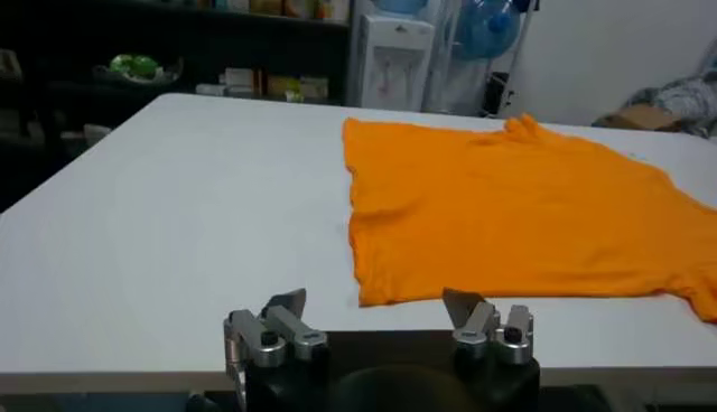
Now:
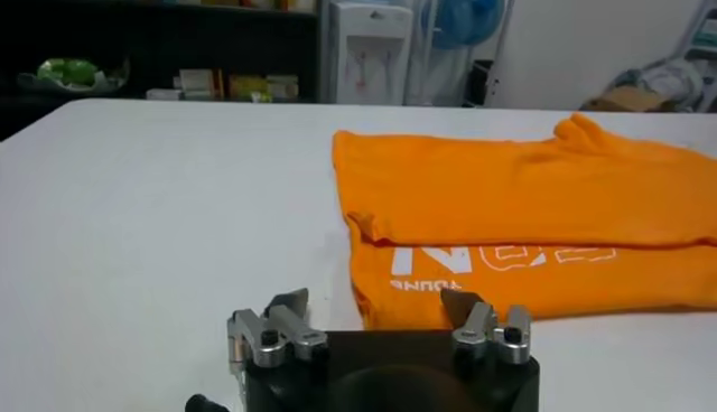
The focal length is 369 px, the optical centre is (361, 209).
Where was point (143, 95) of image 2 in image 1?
[194, 89]
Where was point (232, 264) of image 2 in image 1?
[274, 200]
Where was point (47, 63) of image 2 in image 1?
[118, 58]
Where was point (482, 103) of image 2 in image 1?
[495, 112]
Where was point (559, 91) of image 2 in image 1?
[575, 105]
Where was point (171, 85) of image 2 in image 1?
[217, 81]
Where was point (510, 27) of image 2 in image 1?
[529, 43]
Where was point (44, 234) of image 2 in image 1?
[164, 176]
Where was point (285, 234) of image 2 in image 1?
[306, 187]
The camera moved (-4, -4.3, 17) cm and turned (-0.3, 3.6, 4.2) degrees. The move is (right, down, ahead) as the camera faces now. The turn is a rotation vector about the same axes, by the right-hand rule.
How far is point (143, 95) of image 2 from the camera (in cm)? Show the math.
Same point in image 1: (194, 89)
Lens distortion: small
Corrected for the turn = (194, 89) rotated by (0.3, -3.6, -4.2) degrees = (156, 97)
Parallax in x = 156 − 143 = 13 px
Pixels from centre = 156 − 361 = -205 px
Depth = (focal length × move right − pixels from centre × move ahead) ÷ parallax = (369 × (-4) − (-205) × 17) ÷ 13 = (-1476 − (-3485)) ÷ 13 = 2009 ÷ 13 = 154.5 cm
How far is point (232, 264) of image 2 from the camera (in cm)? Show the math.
Same point in image 1: (274, 200)
Lens distortion: small
Corrected for the turn = (274, 200) rotated by (0.3, -3.6, -4.2) degrees = (249, 205)
Parallax in y = 205 − 264 = -59 px
Pixels from centre = 205 − 209 = -4 px
Depth = (focal length × move down − pixels from centre × move ahead) ÷ parallax = (369 × (-4.3) − (-4) × 17) ÷ (-59) = (-1586.7 − (-68)) ÷ (-59) = -1518.7 ÷ (-59) = 25.7 cm
